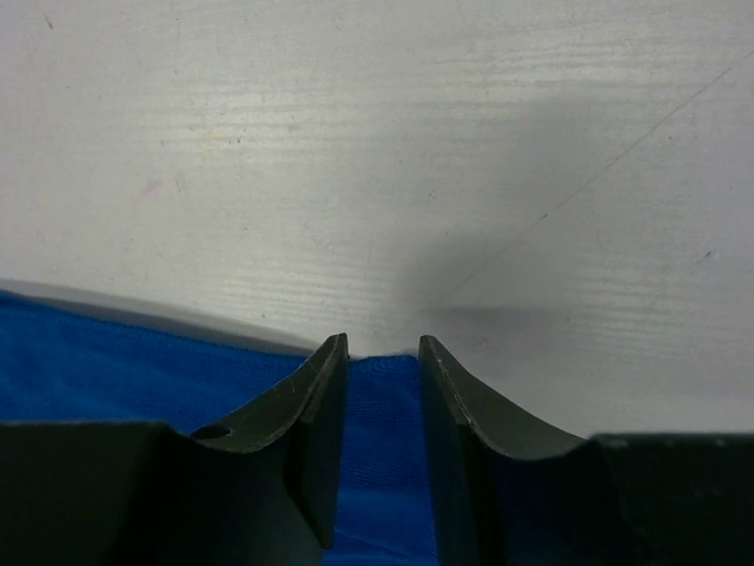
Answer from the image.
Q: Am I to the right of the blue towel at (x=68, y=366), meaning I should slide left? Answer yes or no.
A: Yes
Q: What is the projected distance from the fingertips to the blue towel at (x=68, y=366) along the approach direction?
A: Around 3.3 cm to go.
